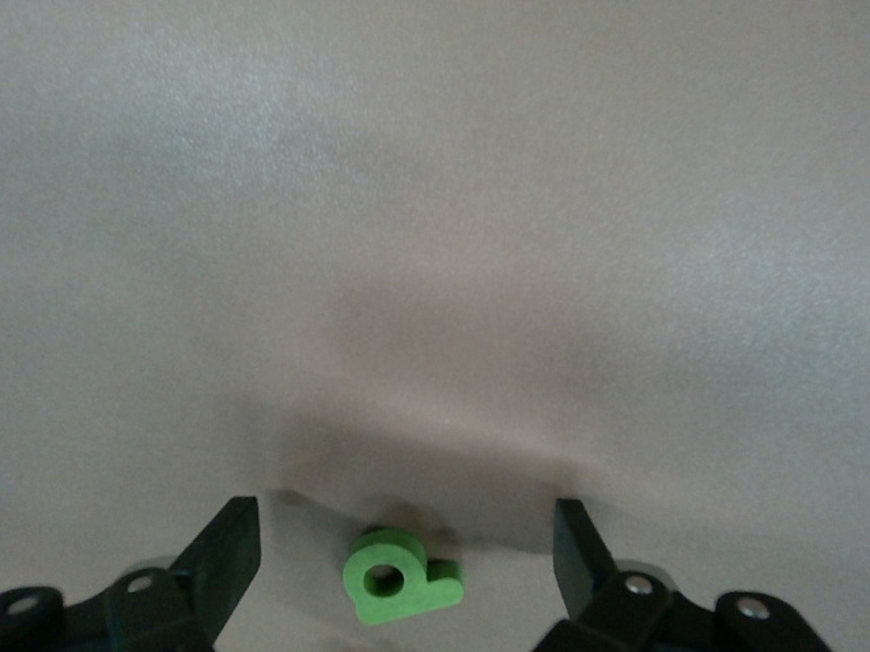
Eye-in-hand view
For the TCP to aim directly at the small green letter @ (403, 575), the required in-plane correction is 0.0 inches left and 0.3 inches down.
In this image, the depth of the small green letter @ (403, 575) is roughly 6.1 inches.
